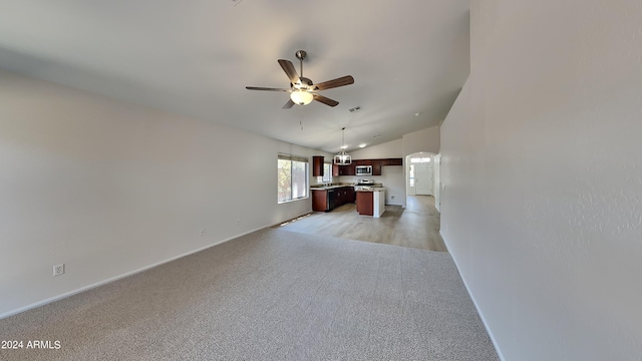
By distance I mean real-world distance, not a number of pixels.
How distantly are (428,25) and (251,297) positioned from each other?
362 cm

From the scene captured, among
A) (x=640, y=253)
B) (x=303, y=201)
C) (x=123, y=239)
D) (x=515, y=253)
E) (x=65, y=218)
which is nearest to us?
(x=640, y=253)

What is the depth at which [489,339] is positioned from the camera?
68.2 inches

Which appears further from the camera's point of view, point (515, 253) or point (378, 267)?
point (378, 267)

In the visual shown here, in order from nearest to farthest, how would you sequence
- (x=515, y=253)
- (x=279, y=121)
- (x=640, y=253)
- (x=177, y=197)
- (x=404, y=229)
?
1. (x=640, y=253)
2. (x=515, y=253)
3. (x=177, y=197)
4. (x=279, y=121)
5. (x=404, y=229)

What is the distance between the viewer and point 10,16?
1.52 m

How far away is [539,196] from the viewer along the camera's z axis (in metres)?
1.05

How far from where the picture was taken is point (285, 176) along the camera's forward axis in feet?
20.8

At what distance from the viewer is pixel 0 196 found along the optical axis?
201 cm

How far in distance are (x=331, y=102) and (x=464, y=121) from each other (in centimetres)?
165

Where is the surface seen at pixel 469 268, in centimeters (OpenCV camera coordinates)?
(175, 103, 237)

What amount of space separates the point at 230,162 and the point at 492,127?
433 cm

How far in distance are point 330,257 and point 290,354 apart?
1.89 m

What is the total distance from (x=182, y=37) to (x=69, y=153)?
2014mm

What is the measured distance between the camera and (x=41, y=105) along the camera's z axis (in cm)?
221

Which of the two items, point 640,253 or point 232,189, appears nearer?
point 640,253

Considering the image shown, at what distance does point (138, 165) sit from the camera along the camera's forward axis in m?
2.98

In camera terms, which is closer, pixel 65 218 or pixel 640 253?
pixel 640 253

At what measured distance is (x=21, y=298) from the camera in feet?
7.01

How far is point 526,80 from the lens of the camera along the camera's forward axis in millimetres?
1134

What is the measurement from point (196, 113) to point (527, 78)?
4.15 m

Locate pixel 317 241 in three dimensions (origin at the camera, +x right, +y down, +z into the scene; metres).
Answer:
(-0.07, 1.28, 4.27)

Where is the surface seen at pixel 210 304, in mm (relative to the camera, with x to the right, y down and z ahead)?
(-1215, 1358, 2209)
